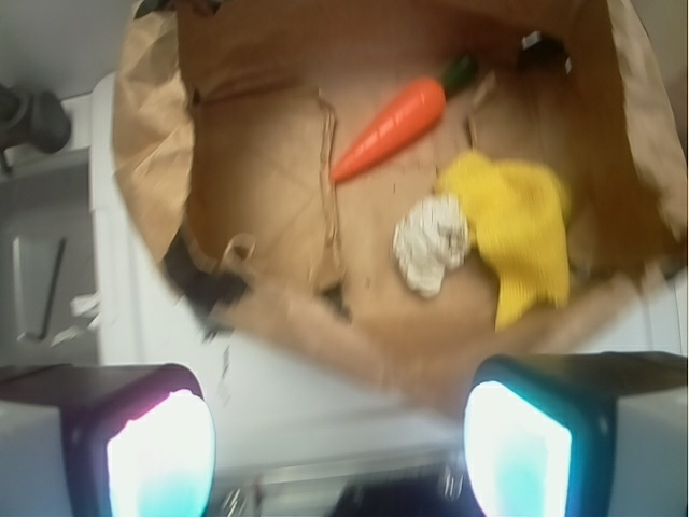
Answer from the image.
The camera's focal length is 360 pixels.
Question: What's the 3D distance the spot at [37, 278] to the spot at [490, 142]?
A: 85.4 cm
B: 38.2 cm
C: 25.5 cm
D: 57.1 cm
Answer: B: 38.2 cm

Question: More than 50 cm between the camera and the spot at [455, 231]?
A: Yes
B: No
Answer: B: No

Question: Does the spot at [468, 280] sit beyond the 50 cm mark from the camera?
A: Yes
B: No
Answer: B: No

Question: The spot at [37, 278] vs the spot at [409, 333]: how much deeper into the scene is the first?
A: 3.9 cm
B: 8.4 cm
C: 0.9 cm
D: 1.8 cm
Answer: A: 3.9 cm

